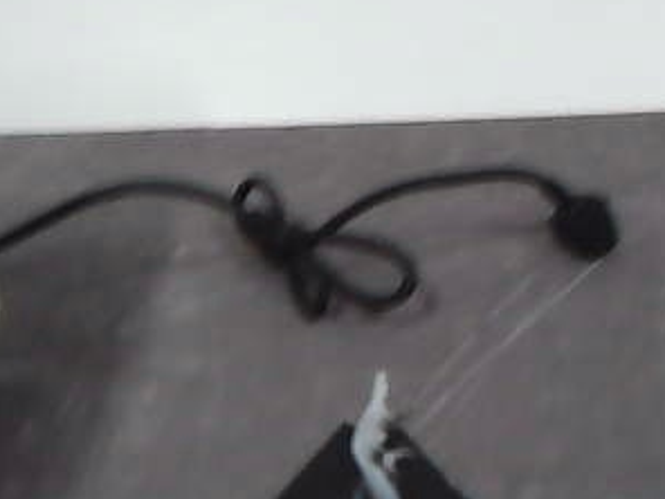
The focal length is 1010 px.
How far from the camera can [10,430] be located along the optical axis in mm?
469

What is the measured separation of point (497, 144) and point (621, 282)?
0.636ft

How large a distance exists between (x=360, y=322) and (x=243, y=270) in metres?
0.088

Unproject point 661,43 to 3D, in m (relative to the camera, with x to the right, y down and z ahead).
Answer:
(0.239, -0.149, 0.728)

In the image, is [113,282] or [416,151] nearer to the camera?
[113,282]

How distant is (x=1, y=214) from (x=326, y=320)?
24.7cm

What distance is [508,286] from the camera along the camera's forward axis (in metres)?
0.555

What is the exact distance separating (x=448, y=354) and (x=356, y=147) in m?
0.256

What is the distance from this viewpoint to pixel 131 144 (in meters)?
0.743

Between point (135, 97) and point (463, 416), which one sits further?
point (135, 97)

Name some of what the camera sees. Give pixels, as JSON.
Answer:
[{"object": "black coiled cord", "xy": [313, 246]}]

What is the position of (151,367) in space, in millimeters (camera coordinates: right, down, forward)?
(-90, 59, 507)

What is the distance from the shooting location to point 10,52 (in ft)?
2.436

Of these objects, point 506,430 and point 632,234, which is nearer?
point 506,430

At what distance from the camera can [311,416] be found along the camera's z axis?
1.534 feet

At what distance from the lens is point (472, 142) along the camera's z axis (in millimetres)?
721

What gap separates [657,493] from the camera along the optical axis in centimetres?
41.1

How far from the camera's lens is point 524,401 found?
0.468 metres
